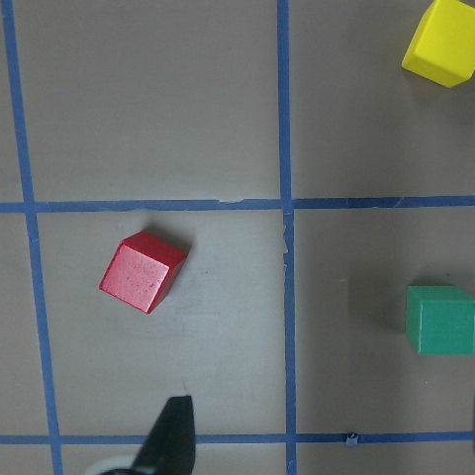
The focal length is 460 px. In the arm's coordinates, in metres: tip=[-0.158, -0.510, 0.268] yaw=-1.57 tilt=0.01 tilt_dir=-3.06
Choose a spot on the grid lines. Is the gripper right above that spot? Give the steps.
Grid lines: pixel (286, 119)
Spot straight below the gripper: (309, 263)
Error right in the image ≈ -0.019 m
Error up in the image ≈ 0.133 m
Image right, in the arm's axes = (cos(yaw), sin(yaw)) = (cos(-1.57), sin(-1.57)) = (0.001, -1.000)
Image up, in the arm's axes = (-sin(yaw), cos(yaw)) = (1.000, 0.001)
Move = error right × image right + error up × image up = -0.019 × (0.001, -1.000) + 0.133 × (1.000, 0.001) = (0.133, 0.019) m
New position = tip + move = (-0.158, -0.510) + (0.133, 0.019) = (-0.025, -0.491) m
Length of the move = √(0.133² + 0.019²) = 0.134 m
Lined up (within 0.02 m)? 0.134 ≥ 0.02, so no
